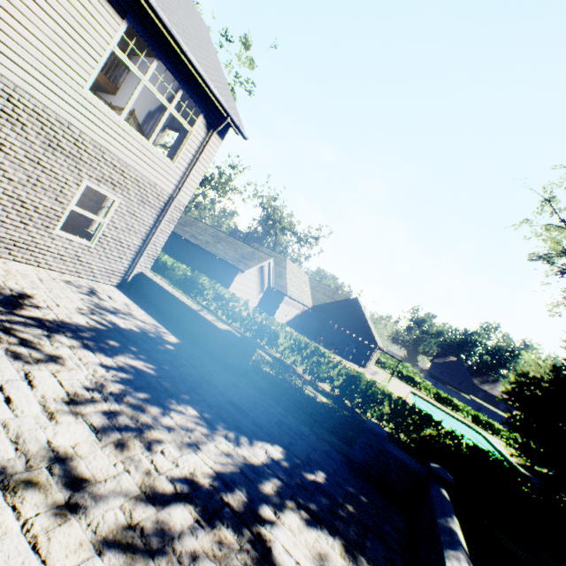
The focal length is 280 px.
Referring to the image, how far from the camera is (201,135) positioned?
30.7 ft

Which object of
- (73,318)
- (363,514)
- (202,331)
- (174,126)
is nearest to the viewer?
(363,514)

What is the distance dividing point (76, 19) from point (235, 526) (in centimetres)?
945

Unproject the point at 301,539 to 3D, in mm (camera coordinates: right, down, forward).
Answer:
(221, 3120, 3449)

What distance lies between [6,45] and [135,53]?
435cm

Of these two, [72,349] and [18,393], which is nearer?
[18,393]

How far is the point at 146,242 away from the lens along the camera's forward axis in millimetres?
9445

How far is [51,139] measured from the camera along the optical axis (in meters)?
6.42

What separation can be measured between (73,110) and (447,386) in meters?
88.2

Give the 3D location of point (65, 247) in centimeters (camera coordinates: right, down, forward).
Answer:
(-583, -96, 757)

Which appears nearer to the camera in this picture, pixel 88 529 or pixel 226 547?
pixel 88 529

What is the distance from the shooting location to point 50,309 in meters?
5.56

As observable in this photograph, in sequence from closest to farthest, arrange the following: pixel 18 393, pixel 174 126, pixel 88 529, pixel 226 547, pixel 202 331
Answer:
pixel 88 529 → pixel 226 547 → pixel 18 393 → pixel 202 331 → pixel 174 126

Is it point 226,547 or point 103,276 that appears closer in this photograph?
point 226,547

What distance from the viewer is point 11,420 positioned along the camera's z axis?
292cm

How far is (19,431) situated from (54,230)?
6.09 m

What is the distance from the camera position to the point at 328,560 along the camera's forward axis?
337cm

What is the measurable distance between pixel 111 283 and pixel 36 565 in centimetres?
827

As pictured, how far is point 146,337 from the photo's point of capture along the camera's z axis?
671 cm

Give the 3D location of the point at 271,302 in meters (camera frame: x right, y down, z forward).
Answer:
(-1.36, 2.17, 32.25)

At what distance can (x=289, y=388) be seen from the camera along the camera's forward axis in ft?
33.4

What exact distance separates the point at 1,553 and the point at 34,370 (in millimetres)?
2377

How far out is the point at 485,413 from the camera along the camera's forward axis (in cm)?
6962
